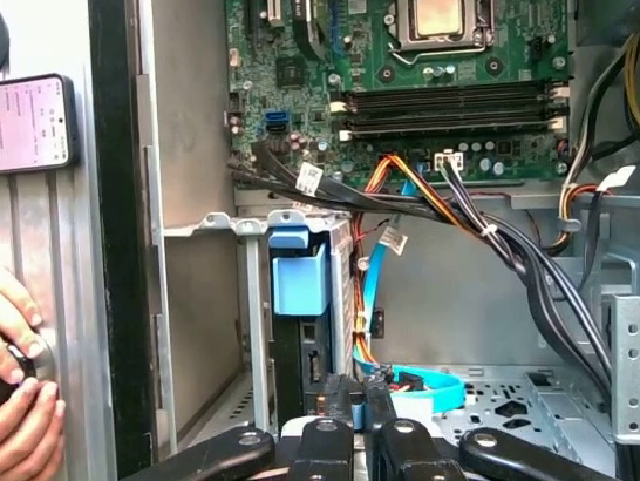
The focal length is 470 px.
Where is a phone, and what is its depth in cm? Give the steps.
Location: (12, 124)
Edges: (8, 80), (17, 170)
Size in pixels = sqrt((17 - 8)**2 + (170 - 80)**2) = 90 px
Physical size ~ 7.6 cm
Distance = focal length * physical size / size in pixels = 470 * 7.6 / 90 = 39.7 cm
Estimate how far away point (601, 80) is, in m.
0.307
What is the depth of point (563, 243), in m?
0.295
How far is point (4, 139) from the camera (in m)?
0.393
